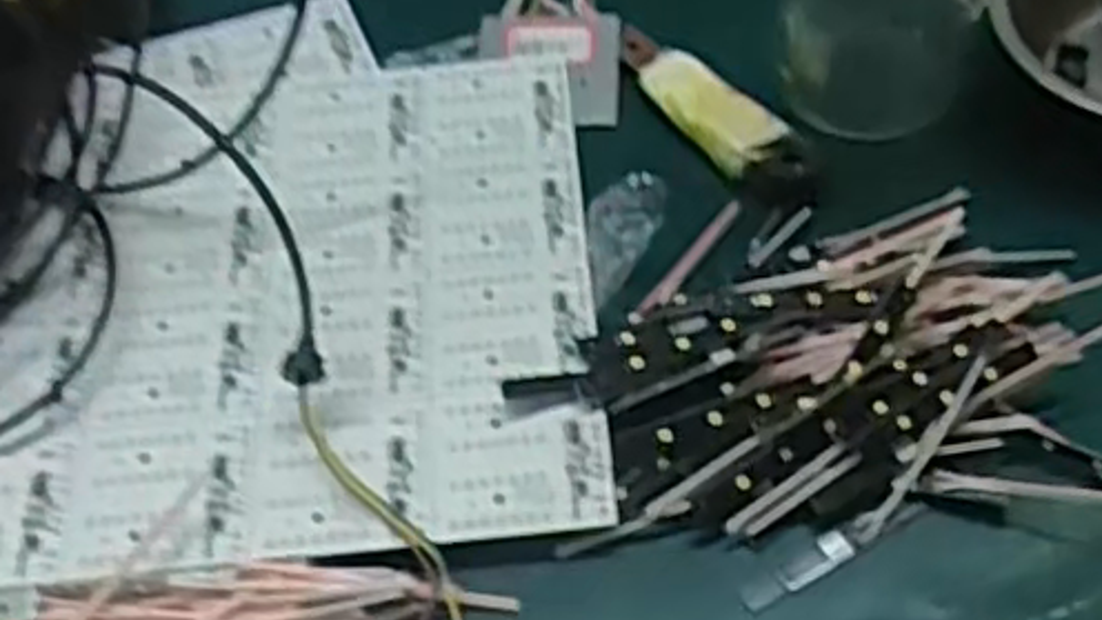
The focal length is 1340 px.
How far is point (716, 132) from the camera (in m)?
0.517
